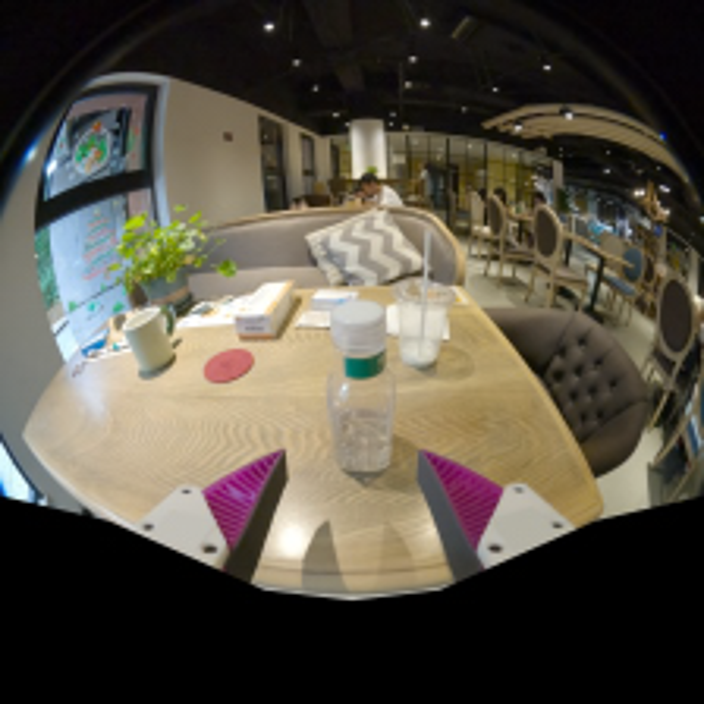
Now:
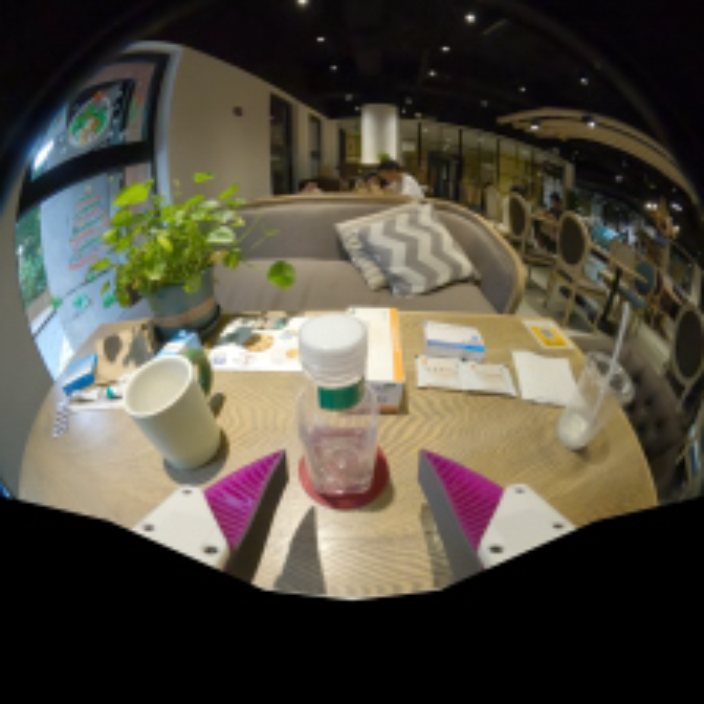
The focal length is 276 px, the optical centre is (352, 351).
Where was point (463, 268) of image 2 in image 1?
[413, 263]
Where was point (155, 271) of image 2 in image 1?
[148, 268]
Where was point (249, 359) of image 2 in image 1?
[203, 321]
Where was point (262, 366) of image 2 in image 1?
[208, 323]
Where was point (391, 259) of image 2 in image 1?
[346, 260]
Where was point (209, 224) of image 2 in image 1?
[181, 239]
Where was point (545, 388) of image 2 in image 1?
[405, 326]
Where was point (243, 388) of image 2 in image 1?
[194, 334]
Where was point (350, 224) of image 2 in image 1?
[318, 234]
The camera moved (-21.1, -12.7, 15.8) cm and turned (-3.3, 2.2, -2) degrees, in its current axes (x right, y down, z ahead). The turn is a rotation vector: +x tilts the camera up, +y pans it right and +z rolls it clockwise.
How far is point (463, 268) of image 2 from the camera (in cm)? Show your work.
Same point in image 1: (413, 263)
Lens distortion: too large to triangulate
Estimated depth ≈ 106.2 cm
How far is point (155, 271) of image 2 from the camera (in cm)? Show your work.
Same point in image 1: (148, 268)
Lens distortion: too large to triangulate
Estimated depth ≈ 29.9 cm
